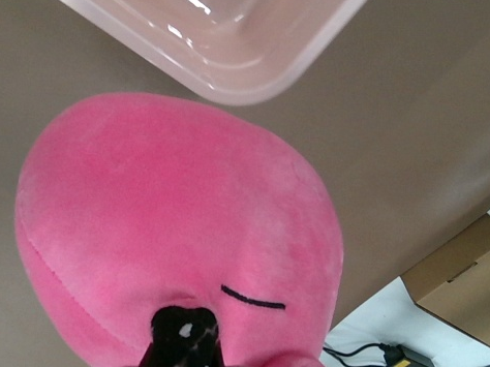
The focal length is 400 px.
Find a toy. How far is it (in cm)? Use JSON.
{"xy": [159, 202], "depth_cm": 17.0}
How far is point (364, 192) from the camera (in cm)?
55.1
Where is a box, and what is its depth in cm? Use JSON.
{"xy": [478, 283], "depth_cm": 59.3}
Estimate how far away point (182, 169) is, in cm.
17.8
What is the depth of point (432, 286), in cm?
60.3
